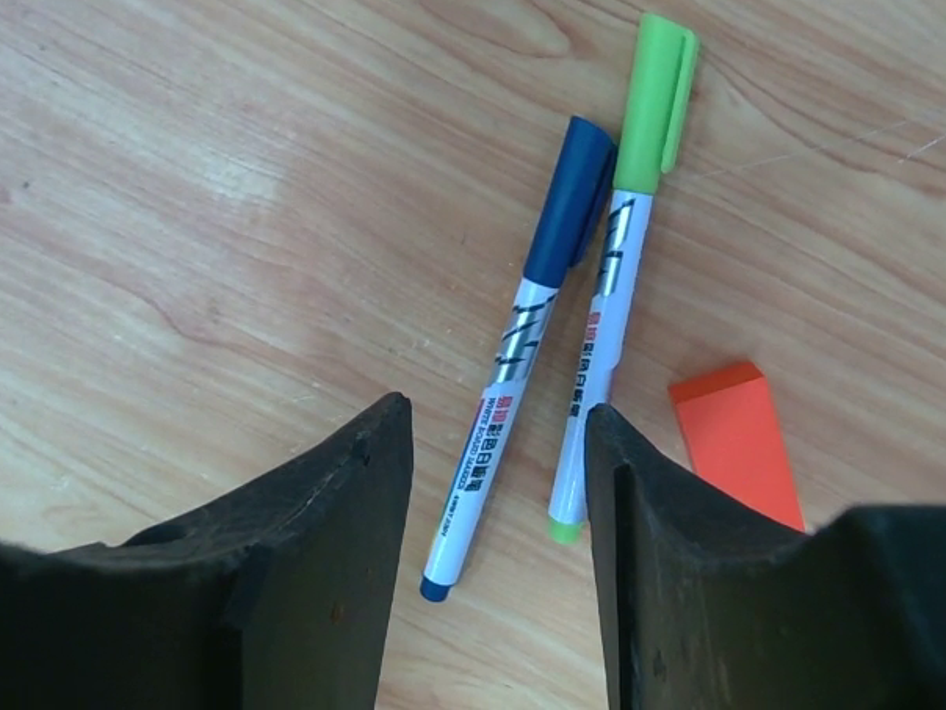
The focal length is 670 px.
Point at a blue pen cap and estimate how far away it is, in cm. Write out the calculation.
Position in the image: (586, 160)
Endpoints: (548, 285), (598, 127)
Apparent size = √((598 − 548)² + (285 − 127)²) = 166 px
Actual size ≈ 4.0 cm
Distance from the camera = focal length × actual size / apparent size = 670 × 4.0 / 166 = 16.1 cm
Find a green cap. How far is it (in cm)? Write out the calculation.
Position in the image: (664, 44)
Endpoints: (643, 192), (671, 21)
Apparent size = √((671 − 643)² + (192 − 21)²) = 173 px
Actual size ≈ 3.9 cm
Distance from the camera = focal length × actual size / apparent size = 670 × 3.9 / 173 = 15.1 cm
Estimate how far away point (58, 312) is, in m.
0.184
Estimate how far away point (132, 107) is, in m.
0.171
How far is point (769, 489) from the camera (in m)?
0.183
